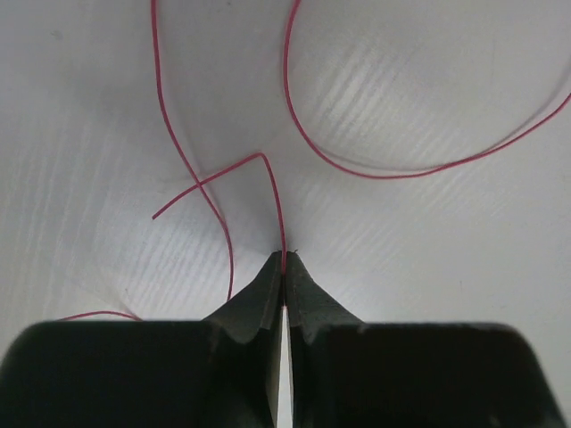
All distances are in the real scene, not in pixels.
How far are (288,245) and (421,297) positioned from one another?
0.08 metres

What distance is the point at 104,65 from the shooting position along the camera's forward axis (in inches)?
4.12

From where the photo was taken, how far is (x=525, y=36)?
0.371 ft

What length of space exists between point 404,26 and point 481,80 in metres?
0.04

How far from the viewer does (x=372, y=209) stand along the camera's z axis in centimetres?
14.6

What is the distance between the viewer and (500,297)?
19.1 cm

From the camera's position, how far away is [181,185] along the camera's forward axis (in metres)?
0.13

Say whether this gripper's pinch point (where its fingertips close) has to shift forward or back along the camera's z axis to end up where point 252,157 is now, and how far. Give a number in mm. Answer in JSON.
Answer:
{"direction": "back", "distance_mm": 22}

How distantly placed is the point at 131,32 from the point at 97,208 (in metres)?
0.07

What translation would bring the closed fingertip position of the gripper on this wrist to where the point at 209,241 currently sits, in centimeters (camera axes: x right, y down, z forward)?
(-3.1, -0.8, -0.3)

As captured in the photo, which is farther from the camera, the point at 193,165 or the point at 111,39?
the point at 193,165

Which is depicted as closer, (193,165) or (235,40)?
(235,40)

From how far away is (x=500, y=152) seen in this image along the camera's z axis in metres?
0.14

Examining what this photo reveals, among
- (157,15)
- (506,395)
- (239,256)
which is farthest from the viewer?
(239,256)

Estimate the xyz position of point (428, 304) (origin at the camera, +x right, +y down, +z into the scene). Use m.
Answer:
(0.076, 0.046, 0.188)

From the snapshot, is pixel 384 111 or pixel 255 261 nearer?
pixel 384 111

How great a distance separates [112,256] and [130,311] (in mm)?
35

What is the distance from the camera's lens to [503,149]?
13.7cm

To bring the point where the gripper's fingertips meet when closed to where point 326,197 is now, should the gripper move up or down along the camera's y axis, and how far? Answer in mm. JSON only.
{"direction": "up", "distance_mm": 26}

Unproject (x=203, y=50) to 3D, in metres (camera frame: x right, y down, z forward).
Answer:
(-0.025, -0.051, 0.105)

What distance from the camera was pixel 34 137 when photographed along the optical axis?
0.376 feet

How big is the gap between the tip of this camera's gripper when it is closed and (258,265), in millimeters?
14

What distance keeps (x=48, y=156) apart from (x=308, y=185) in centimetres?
9.2

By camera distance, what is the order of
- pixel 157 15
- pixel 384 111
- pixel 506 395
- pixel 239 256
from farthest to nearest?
pixel 239 256, pixel 384 111, pixel 157 15, pixel 506 395

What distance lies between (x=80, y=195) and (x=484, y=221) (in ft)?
0.55

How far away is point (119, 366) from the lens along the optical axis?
31mm

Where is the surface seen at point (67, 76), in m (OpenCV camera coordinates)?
(-0.067, -0.044, 0.105)
